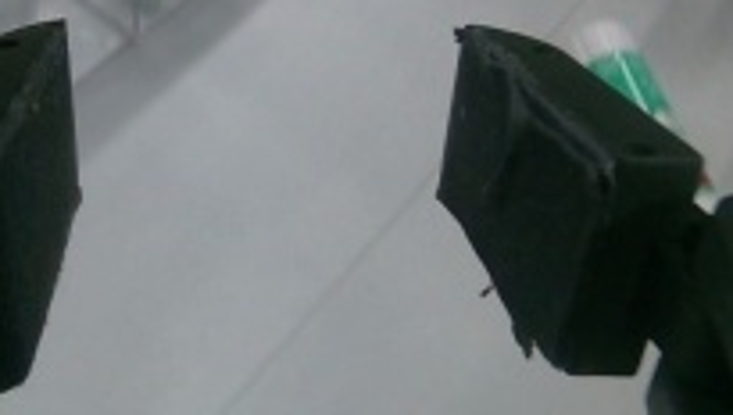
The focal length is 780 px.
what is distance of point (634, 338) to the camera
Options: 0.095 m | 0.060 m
0.095 m
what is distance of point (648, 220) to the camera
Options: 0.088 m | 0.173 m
0.088 m
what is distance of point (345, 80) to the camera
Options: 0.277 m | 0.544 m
0.277 m
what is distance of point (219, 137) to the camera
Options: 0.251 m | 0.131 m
0.251 m
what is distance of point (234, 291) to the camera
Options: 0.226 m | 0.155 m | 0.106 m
0.226 m
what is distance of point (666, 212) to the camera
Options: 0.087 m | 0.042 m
0.087 m
